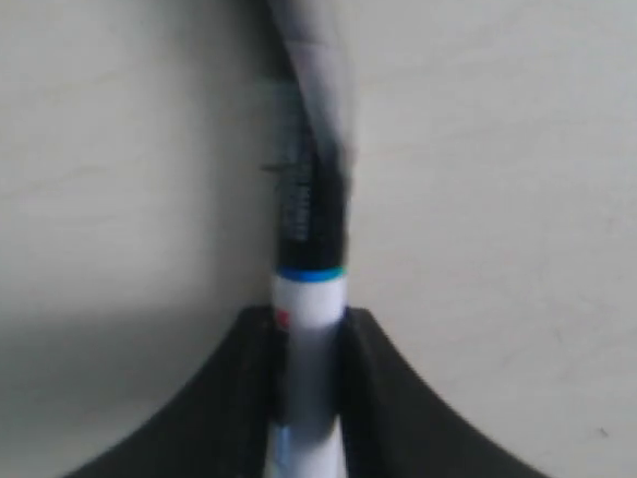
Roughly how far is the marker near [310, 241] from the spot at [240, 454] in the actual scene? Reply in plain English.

The straight-line distance between the marker near [310, 241] and the spot at [240, 454] is 46 millimetres.

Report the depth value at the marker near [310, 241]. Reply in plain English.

Relative to the camera, the marker near [310, 241] sits at a depth of 104 millimetres.

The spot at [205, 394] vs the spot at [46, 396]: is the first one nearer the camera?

Yep

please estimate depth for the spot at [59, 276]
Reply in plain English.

The range from the camera to the spot at [59, 276] is 115 millimetres.

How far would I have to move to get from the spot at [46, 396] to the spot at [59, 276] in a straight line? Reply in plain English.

A string stretched from the spot at [46, 396] to the spot at [59, 276] would measure 30 millimetres.

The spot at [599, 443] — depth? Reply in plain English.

The spot at [599, 443] has a depth from the camera of 140 millimetres.

